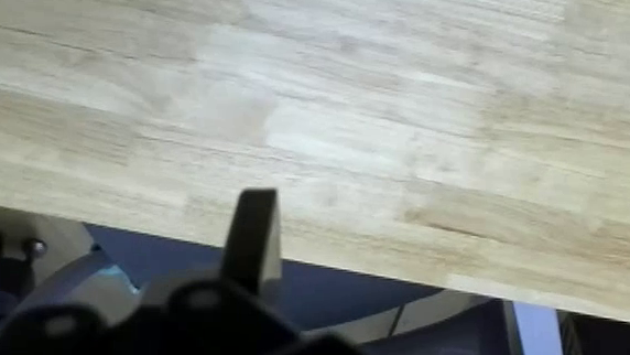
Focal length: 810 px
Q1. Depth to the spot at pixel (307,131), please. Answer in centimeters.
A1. Approx. 66.3 centimeters

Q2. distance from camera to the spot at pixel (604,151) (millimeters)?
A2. Approx. 680 millimeters

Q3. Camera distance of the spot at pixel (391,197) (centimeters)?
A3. Approx. 70.9 centimeters

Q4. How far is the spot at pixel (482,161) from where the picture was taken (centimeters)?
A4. Approx. 68.5 centimeters

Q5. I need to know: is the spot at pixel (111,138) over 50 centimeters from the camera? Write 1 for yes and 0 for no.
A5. 1

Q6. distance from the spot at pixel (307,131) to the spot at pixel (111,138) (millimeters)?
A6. Approx. 160 millimeters

